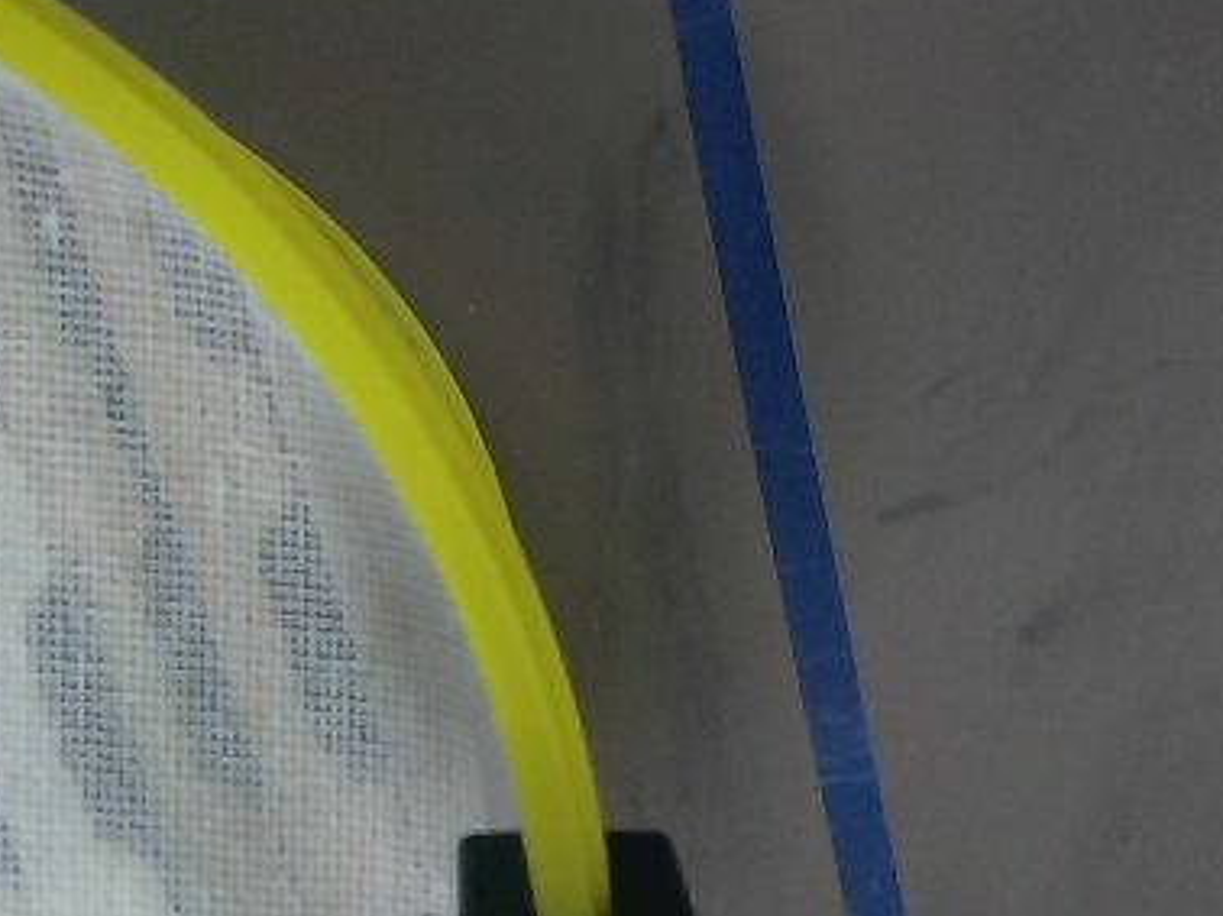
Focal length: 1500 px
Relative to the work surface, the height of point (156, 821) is 2.9 inches.
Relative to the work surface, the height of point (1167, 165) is 0.0 inches.
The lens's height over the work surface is 9.9 inches.
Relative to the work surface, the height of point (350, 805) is 3.1 inches.
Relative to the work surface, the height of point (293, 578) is 2.9 inches.
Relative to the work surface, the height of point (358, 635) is 3.0 inches.
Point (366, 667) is 3.1 inches above the work surface.
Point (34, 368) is 2.8 inches above the work surface.
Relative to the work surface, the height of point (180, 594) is 2.9 inches.
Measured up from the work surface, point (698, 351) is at 0.0 inches.
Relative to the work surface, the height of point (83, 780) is 2.8 inches.
